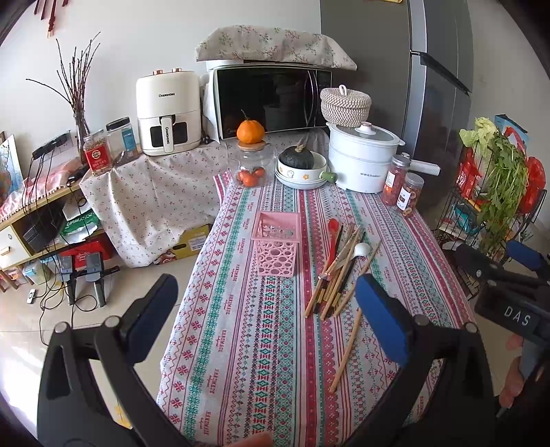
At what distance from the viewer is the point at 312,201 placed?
57.4 centimetres

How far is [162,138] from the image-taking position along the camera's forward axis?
563mm

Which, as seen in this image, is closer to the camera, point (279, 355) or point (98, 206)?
point (279, 355)

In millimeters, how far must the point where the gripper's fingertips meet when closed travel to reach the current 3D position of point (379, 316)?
74

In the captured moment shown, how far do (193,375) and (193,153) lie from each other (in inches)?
25.70

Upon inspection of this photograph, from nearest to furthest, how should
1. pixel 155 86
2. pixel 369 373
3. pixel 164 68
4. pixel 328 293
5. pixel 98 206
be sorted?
pixel 369 373 → pixel 328 293 → pixel 155 86 → pixel 98 206 → pixel 164 68

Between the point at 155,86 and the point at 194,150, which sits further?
the point at 194,150

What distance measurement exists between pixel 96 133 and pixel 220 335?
0.723 meters

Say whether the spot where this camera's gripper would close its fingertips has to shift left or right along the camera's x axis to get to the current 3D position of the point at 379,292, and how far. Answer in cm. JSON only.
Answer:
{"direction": "right", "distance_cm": 5.6}

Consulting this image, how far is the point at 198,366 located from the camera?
240 mm

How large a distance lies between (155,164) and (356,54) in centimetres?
93.1

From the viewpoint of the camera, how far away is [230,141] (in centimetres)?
71.3

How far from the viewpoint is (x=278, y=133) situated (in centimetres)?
76.8

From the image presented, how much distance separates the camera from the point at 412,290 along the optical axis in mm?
326

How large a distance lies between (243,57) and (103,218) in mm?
725

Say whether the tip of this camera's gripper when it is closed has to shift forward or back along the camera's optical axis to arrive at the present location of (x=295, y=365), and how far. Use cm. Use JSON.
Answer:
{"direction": "forward", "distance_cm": 11.7}

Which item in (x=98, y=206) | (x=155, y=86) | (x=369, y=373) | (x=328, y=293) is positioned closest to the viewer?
(x=369, y=373)

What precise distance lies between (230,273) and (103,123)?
84.8 cm

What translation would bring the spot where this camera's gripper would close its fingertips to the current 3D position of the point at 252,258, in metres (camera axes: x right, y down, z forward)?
(-0.027, 0.050, 0.293)

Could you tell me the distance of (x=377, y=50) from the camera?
1.821 feet

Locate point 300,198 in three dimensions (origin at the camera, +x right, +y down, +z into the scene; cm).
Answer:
(9.8, -5.1, 58.8)

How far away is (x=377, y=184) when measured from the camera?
565 mm

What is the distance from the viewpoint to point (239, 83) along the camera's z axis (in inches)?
22.16

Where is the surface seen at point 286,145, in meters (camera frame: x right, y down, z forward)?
(0.084, -0.281, 0.806)

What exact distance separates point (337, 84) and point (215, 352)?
3.305 feet

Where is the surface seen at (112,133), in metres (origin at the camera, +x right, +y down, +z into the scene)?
(-0.512, -0.277, 0.531)

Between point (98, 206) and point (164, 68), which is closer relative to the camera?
point (98, 206)
